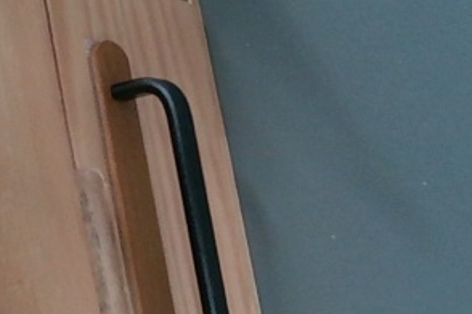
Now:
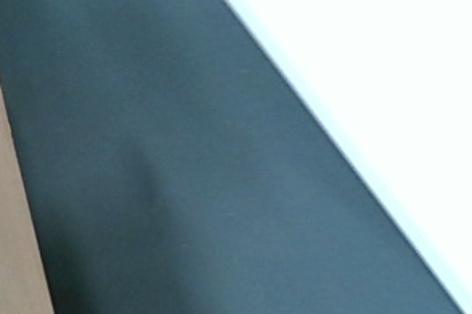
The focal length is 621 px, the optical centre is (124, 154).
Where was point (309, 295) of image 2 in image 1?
out of view
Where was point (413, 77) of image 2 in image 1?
out of view
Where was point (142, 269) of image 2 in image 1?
[372, 204]
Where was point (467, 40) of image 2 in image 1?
out of view
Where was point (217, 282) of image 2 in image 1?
[470, 223]
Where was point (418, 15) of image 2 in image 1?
out of view
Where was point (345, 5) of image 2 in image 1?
out of view
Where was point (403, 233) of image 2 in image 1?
out of view
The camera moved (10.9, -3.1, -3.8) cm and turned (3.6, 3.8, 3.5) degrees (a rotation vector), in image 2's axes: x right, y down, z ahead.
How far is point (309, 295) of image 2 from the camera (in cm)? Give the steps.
Same point in image 1: out of view, so can't triangulate
Depth by eye ≈ 34.9 cm
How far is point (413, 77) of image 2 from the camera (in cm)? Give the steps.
Same point in image 1: out of view, so can't triangulate
Depth by eye ≈ 32.1 cm
